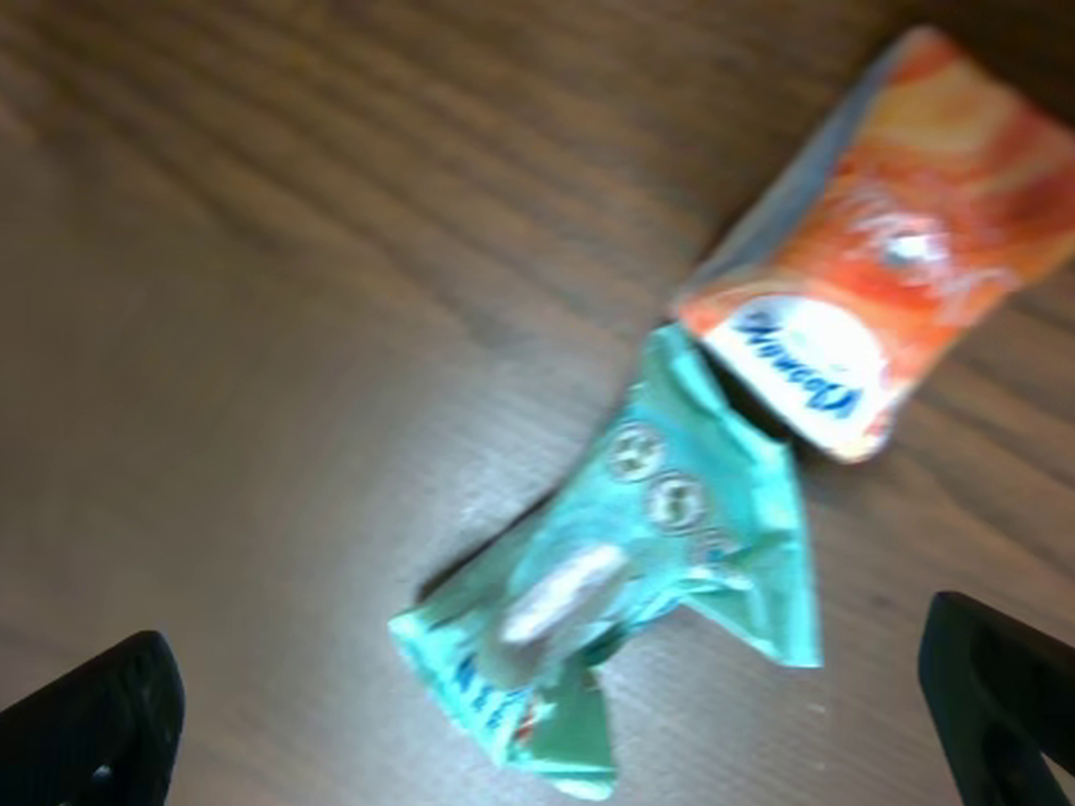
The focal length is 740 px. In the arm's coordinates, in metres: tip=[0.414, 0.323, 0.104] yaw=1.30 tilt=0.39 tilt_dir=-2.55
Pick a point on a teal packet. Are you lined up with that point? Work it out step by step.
Teal packet: pixel (666, 531)
Where the gripper would land: (627, 509)
Gap right in the image ≈ 0.009 m
Gap up in the image ≈ -0.004 m
Image right, in the arm's axes = (cos(yaw), sin(yaw)) = (cos(1.30), sin(1.30)) = (0.267, 0.964)
Image up, in the arm's axes = (-sin(yaw), cos(yaw)) = (-0.964, 0.267)
Move = gap right · image right + gap up · image up = 0.009 · (0.267, 0.964) + (-0.004) · (-0.964, 0.267) = (0.006, 0.008) m
New position = tip + move = (0.414, 0.323) + (0.006, 0.008) = (0.420, 0.331) m
Length of the move = √(0.006² + 0.008²) = 0.010 m
Lined up (within 0.02 m)? 0.010 < 0.02, so yes
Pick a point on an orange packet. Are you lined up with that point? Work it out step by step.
Orange packet: pixel (939, 196)
Where the gripper would land: (627, 509)
Gap right in the image ≈ 0.056 m
Gap up in the image ≈ 0.066 m
Image right, in the arm's axes = (cos(yaw), sin(yaw)) = (cos(1.30), sin(1.30)) = (0.267, 0.964)
Image up, in the arm's axes = (-sin(yaw), cos(yaw)) = (-0.964, 0.267)
Move = gap right · image right + gap up · image up = 0.056 · (0.267, 0.964) + 0.066 · (-0.964, 0.267) = (-0.049, 0.072) m
New position = tip + move = (0.414, 0.323) + (-0.049, 0.072) = (0.365, 0.395) m
Length of the move = √((-0.049)² + 0.072²) = 0.087 m
Lined up (within 0.02 m)? 0.087 ≥ 0.02, so no
